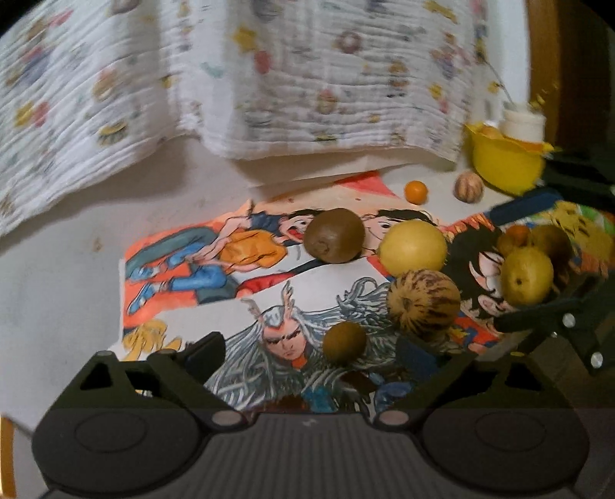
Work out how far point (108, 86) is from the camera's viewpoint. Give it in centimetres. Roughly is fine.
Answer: 18 cm
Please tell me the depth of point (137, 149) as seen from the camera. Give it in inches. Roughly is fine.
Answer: 9 in
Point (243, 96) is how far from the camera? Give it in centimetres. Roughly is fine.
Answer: 22 cm
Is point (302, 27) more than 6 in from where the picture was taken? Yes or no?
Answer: yes
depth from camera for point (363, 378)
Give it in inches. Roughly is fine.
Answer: 7 in
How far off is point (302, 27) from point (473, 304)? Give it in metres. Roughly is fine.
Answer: 0.34 m
